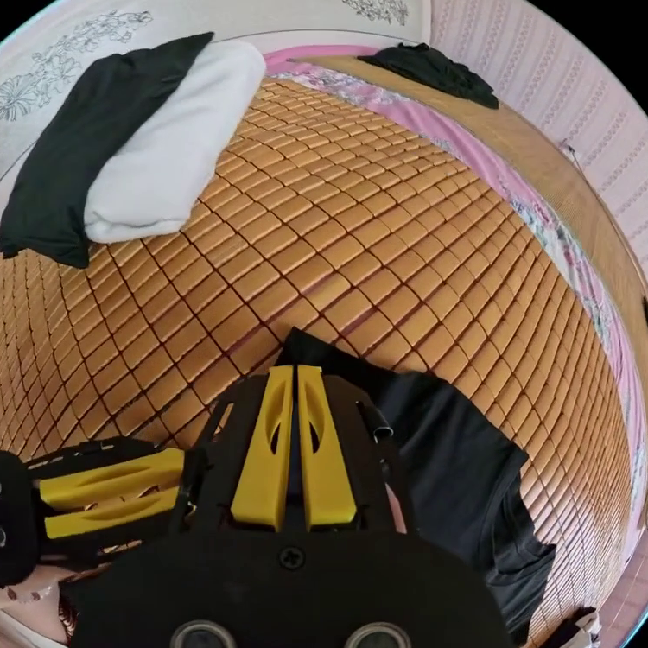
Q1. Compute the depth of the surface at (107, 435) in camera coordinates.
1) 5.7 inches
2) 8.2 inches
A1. 1)

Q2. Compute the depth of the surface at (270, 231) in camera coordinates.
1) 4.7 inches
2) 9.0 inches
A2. 2)

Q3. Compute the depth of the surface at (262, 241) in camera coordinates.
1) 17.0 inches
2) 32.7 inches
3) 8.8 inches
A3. 3)

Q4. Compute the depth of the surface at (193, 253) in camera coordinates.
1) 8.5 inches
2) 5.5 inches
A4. 1)

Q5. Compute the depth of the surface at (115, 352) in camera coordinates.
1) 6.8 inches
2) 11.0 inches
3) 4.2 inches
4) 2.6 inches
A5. 1)

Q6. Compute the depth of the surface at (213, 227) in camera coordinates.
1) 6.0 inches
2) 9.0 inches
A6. 2)

